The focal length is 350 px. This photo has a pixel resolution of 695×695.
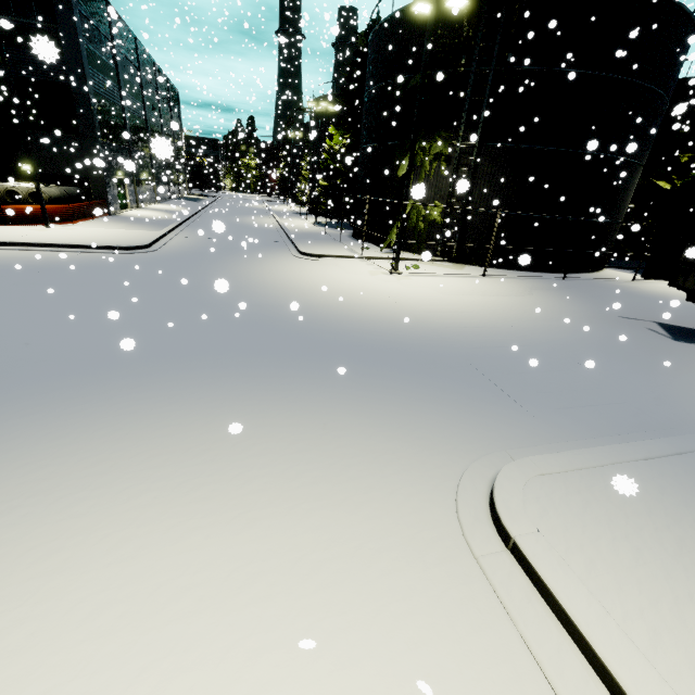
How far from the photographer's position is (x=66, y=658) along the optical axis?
2.71 meters

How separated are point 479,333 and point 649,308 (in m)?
10.1

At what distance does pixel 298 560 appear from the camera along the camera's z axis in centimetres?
358

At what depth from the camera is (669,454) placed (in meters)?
5.26

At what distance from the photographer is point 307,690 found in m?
2.66

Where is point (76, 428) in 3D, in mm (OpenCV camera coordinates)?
(-3968, 1185, 5090)

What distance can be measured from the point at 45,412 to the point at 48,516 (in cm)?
227

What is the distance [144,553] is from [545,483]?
473 centimetres

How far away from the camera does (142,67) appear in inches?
1447

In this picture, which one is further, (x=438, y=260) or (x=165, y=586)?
(x=438, y=260)

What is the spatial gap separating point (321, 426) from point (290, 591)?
255cm

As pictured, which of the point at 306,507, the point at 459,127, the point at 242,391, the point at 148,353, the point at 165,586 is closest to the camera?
the point at 165,586

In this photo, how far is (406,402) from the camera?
255 inches

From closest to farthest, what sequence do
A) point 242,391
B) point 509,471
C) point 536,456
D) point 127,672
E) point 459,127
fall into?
point 127,672 → point 509,471 → point 536,456 → point 242,391 → point 459,127

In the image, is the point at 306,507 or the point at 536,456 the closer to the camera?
the point at 306,507

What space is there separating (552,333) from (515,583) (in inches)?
356

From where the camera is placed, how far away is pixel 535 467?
186 inches

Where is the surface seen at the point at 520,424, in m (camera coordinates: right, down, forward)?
(3.06, 1.35, 6.15)

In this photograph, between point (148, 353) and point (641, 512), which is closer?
point (641, 512)

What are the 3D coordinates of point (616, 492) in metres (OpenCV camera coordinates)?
(3.45, 1.86, 4.46)

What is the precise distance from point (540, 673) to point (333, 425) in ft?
11.9

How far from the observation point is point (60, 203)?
65.6ft

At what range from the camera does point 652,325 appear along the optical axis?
12.5 meters
